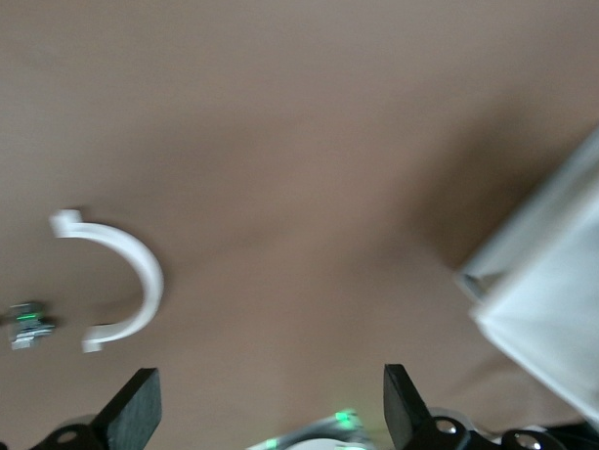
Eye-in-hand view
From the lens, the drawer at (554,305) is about 15 inches away.
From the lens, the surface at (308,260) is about 20 inches away.
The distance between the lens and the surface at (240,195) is 18 inches.
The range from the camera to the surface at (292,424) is 25 inches.
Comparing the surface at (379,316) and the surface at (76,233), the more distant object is the surface at (379,316).
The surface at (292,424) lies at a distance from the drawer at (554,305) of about 18 inches.
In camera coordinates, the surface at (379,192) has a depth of 19 inches.
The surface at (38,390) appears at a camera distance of 21 inches.
